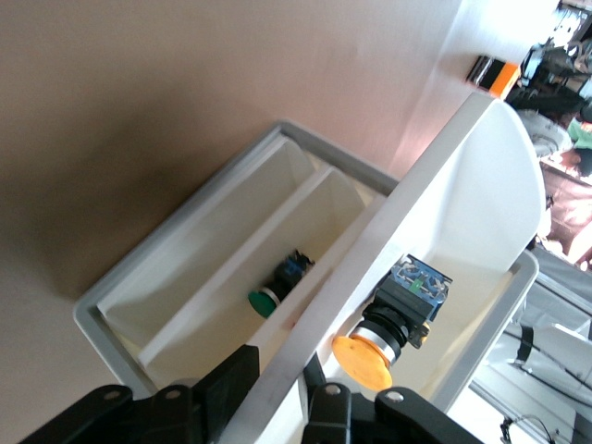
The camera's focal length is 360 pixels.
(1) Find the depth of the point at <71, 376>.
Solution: 14.9 inches.
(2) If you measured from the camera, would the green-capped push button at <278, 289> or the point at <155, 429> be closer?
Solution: The point at <155, 429>.
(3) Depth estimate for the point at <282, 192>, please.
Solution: 16.3 inches.
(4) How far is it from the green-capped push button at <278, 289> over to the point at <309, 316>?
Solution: 9.7 inches.
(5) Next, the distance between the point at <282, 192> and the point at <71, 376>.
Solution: 11.9 inches.
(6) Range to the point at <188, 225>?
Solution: 13.9 inches.
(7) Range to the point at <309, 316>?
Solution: 5.7 inches.
